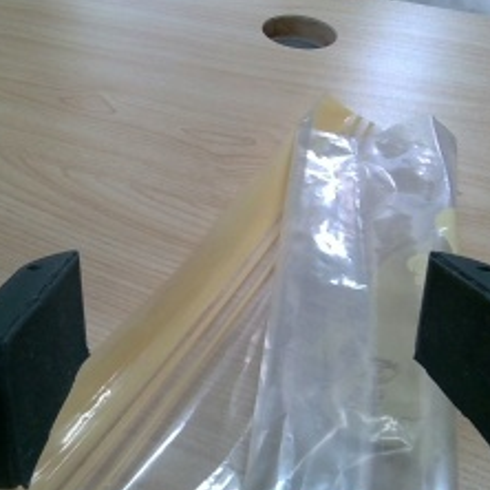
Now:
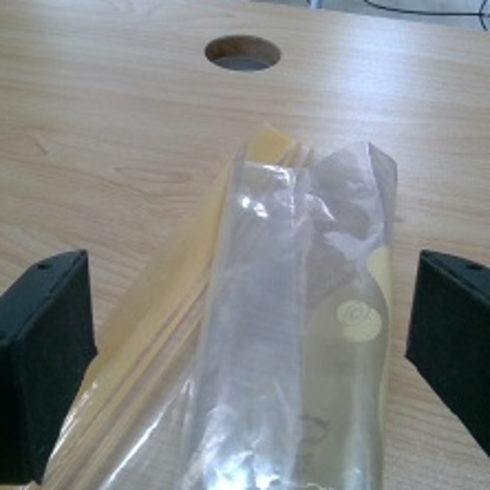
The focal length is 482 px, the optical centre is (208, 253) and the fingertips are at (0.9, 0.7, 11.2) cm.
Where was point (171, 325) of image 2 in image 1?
[243, 272]
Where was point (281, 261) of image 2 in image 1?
[347, 221]
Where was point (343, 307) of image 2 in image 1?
[412, 260]
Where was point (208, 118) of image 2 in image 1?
[269, 89]
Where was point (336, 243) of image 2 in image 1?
[400, 210]
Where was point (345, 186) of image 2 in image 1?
[408, 157]
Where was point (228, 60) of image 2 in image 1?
[282, 40]
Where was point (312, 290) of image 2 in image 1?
[378, 248]
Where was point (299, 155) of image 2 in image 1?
[359, 127]
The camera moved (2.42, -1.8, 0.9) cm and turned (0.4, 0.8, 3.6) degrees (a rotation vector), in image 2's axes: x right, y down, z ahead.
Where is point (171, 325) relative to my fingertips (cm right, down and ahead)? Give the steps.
Same point in image 1: (243, 272)
Lens distortion: small
Corrected for the turn = (243, 272) rotated by (-0.4, -0.8, -3.6) degrees = (237, 273)
Parallax in x = 237 - 171 = 66 px
Pixels from centre = 237 - 208 = 29 px
Depth = (focal length * move right - pixels from centre * move ahead) / parallax = (482 * 2.42 - 29 * 0.9) / 66 = (1166.44 - 26.1) / 66 = 1140.34 / 66 = 17.3 cm
Right of the camera = (x - centre x) * depth / focal length = (171 - 208) * 17.3 / 482 = -1.3 cm
Down from the camera = (y - centre y) * depth / focal length = (325 - 253) * 17.3 / 482 = 2.6 cm
Offset = (right, down, depth) - fingertips = (-1.3, 2.6, 17.3) - (0.9, 0.7, 11.2) = (-2.2, 1.9, 6.1) cm
Between the fingers? no
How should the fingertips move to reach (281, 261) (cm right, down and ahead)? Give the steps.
Same point in image 1: (347, 221)
Lens distortion: small
Corrected for the turn = (347, 221) rotated by (-0.4, -0.8, -3.6) degrees = (338, 216)
Parallax in x = 338 - 281 = 57 px
Pixels from centre = 338 - 208 = 130 px
Depth = (focal length * move right - pixels from centre * move ahead) / parallax = (482 * 2.42 - 130 * 0.9) / 57 = (1166.44 - 117) / 57 = 1049.44 / 57 = 18.4 cm
Right of the camera = (x - centre x) * depth / focal length = (281 - 208) * 18.4 / 482 = 2.8 cm
Down from the camera = (y - centre y) * depth / focal length = (261 - 253) * 18.4 / 482 = 0.3 cm
Offset = (right, down, depth) - fingertips = (2.8, 0.3, 18.4) - (0.9, 0.7, 11.2) = (1.9, -0.4, 7.2) cm
Between the fingers? no
